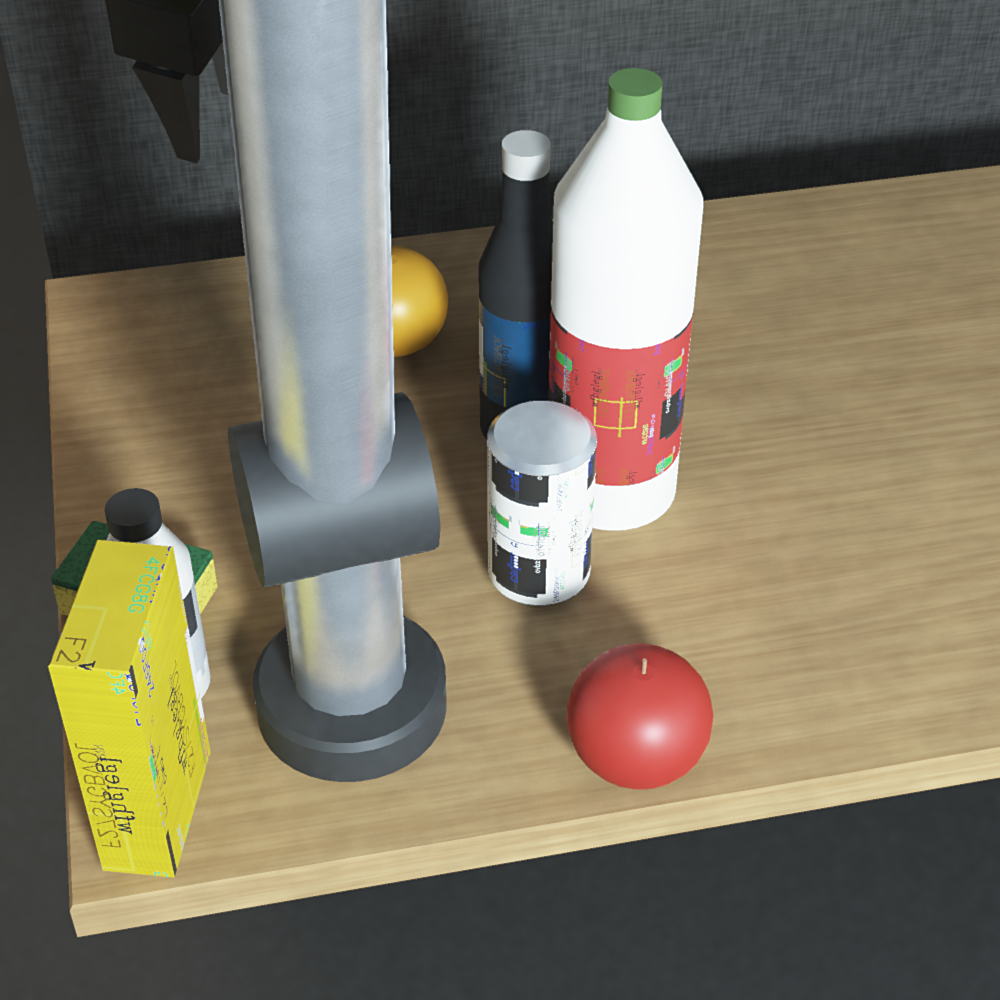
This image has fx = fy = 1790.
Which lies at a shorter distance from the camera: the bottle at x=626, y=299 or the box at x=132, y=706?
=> The closer one is the box.
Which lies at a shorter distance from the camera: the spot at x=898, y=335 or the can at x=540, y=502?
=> The closer one is the can at x=540, y=502.
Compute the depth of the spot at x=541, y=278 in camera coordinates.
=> Somewhere near 114.4 centimetres.
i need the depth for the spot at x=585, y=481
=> Roughly 107.5 centimetres from the viewpoint.
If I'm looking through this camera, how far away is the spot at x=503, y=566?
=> 112.2 centimetres or so.
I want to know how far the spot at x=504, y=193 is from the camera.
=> About 112.0 centimetres from the camera.
